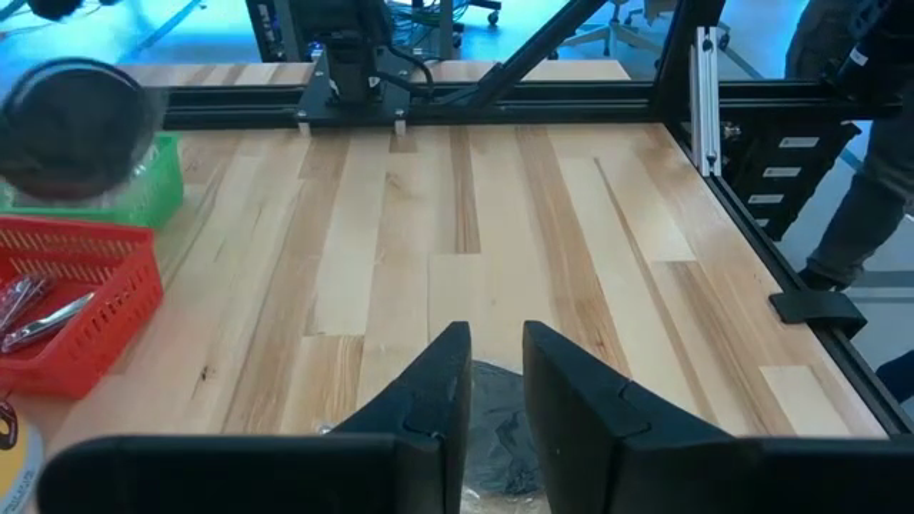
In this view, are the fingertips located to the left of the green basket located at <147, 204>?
No.
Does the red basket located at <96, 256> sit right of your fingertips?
No.
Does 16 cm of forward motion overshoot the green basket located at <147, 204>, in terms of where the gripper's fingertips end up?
No.
